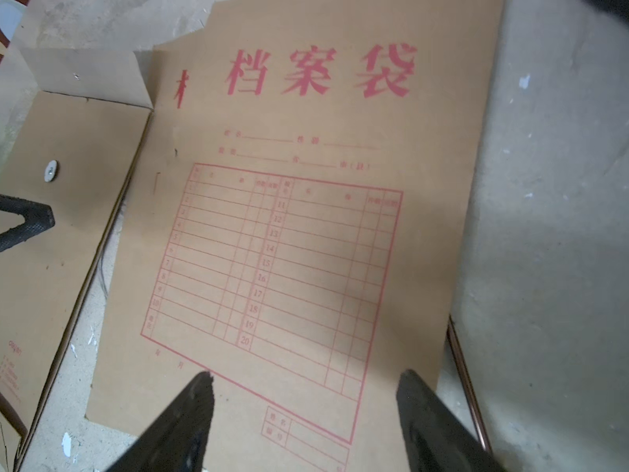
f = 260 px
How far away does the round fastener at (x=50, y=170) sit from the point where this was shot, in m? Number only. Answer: 0.285
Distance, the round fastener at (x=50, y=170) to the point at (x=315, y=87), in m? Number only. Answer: 0.312
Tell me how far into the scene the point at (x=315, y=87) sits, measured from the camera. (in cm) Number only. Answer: 20.3
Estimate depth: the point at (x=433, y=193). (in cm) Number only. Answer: 16.5
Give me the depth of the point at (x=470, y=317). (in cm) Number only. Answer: 14.8
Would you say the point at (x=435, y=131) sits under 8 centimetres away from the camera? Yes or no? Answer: no
